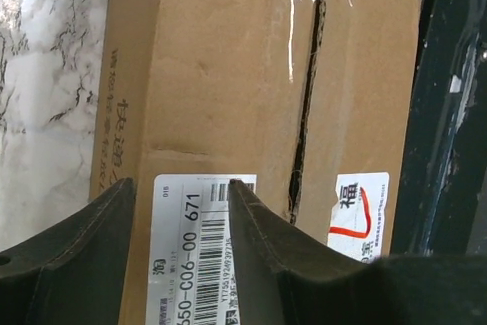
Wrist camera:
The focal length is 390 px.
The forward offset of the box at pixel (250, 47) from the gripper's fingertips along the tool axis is 5.2 centimetres.
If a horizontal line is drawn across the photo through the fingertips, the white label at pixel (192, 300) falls below it.
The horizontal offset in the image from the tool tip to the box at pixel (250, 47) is 2.9 centimetres to the right.
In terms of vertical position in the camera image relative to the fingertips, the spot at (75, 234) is further down.
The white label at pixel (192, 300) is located 5.0 centimetres from the end effector's fingertips.
